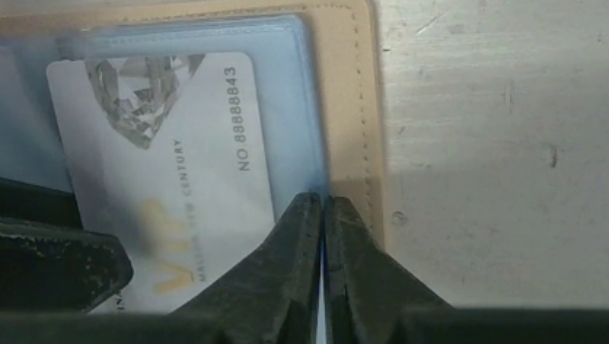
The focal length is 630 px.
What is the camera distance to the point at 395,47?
0.14 metres

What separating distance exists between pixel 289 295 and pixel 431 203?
0.226 ft

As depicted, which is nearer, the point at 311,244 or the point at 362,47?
the point at 311,244

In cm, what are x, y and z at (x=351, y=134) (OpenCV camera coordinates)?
(1.1, -0.9, 14.7)

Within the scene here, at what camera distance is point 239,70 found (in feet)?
0.47

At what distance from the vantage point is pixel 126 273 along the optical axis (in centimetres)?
15.7

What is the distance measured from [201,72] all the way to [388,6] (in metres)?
0.04

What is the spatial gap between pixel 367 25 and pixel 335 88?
0.054ft

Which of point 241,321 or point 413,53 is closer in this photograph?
point 241,321

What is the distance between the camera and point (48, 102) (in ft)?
0.54

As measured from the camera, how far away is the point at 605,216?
0.443 feet

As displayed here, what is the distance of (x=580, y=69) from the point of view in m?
0.13

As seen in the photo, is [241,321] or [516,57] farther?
[516,57]

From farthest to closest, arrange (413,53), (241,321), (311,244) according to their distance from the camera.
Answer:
(413,53)
(311,244)
(241,321)

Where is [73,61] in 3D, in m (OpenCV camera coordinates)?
(-0.056, -0.027, 0.156)

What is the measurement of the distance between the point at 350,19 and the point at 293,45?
0.01 metres

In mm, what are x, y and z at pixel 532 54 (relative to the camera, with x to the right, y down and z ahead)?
(47, -24, 128)

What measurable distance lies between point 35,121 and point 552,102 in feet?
0.42

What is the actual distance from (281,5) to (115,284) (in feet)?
0.26

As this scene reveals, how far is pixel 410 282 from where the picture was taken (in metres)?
0.09

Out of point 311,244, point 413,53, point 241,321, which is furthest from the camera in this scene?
point 413,53

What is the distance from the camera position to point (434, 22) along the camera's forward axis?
132mm

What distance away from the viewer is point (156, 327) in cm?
3.3
